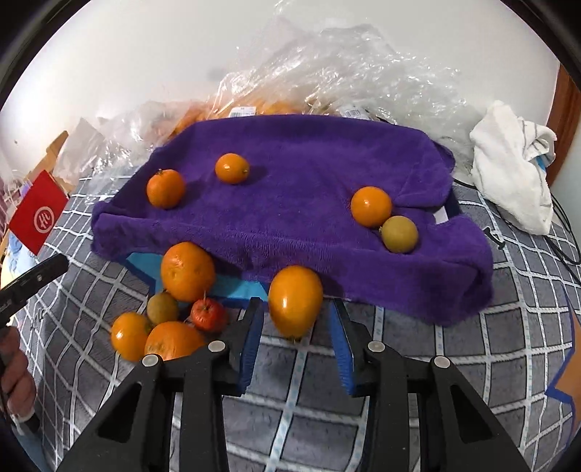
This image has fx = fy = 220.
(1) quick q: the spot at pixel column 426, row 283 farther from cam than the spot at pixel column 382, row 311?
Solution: no
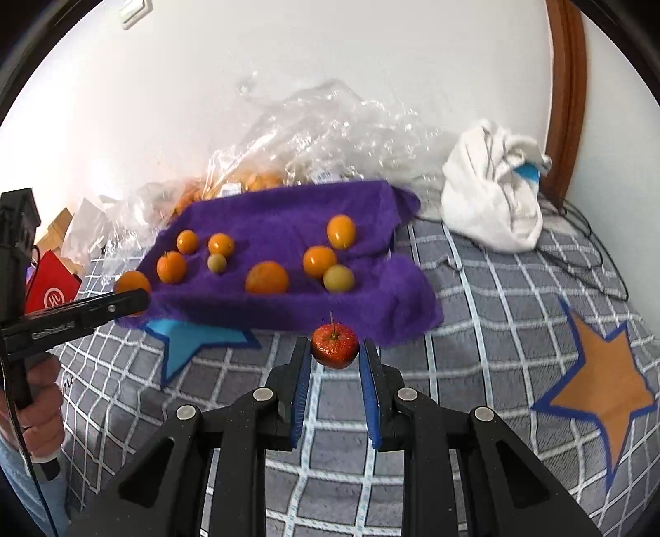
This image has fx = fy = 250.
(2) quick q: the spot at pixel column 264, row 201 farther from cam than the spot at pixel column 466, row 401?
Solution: yes
